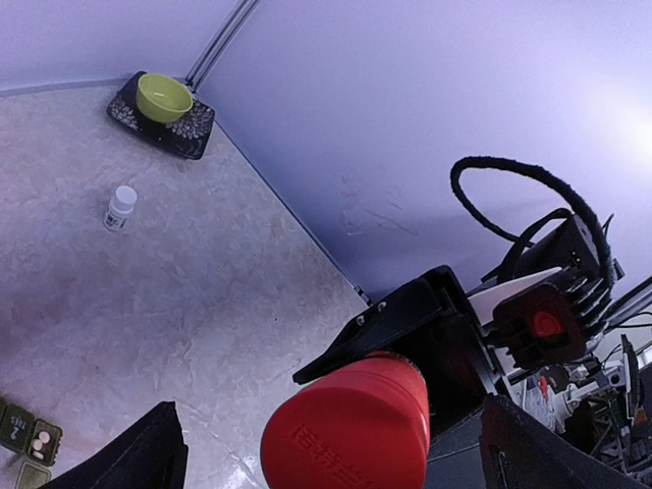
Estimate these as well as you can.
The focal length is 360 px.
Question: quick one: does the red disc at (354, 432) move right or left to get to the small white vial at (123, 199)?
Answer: Left.

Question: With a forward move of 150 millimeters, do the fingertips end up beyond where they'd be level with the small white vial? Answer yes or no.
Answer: No.

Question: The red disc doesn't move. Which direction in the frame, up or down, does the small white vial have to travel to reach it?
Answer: Down.

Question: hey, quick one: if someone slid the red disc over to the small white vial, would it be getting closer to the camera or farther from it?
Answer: Farther.

